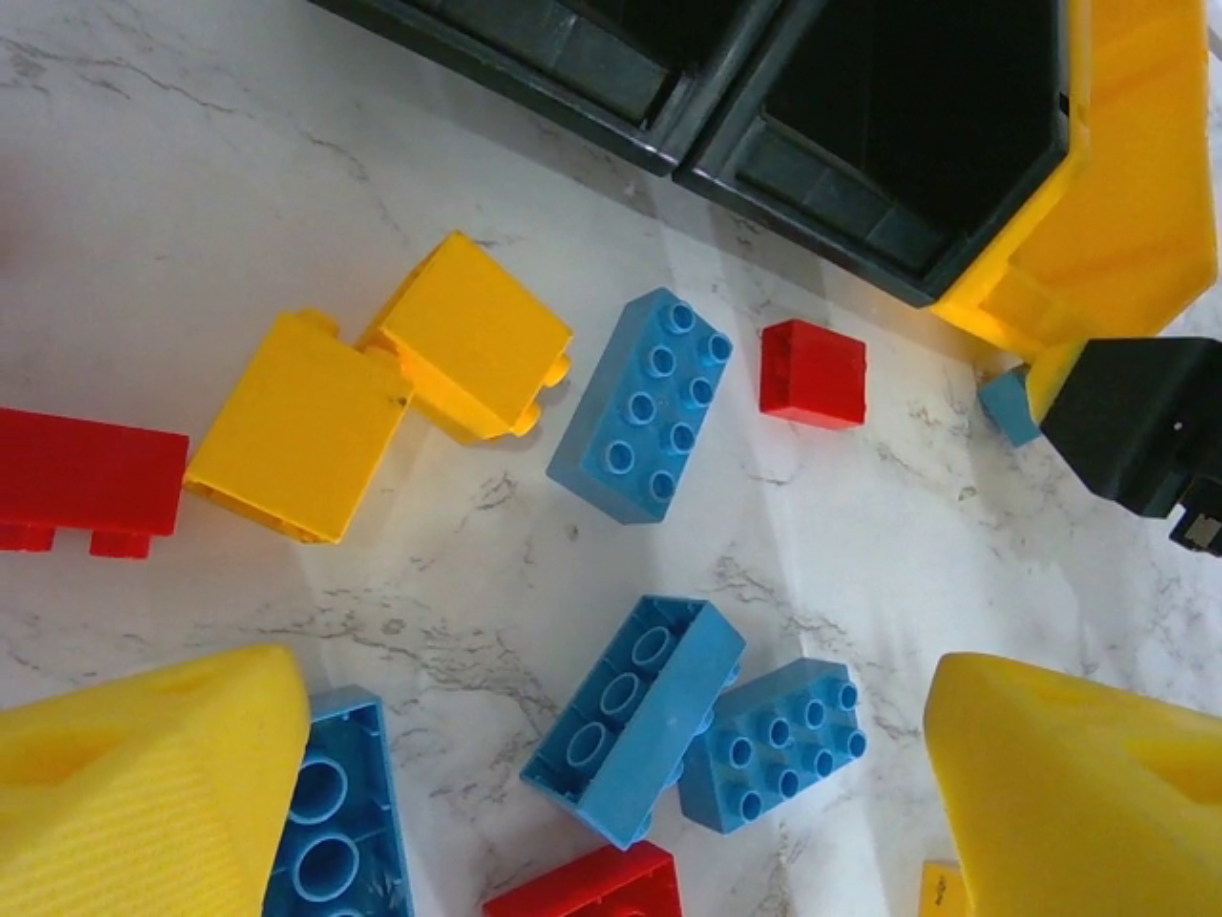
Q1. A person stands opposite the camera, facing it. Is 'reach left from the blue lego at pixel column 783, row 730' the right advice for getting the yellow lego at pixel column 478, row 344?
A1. no

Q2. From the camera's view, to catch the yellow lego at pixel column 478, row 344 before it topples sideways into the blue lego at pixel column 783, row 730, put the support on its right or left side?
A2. right

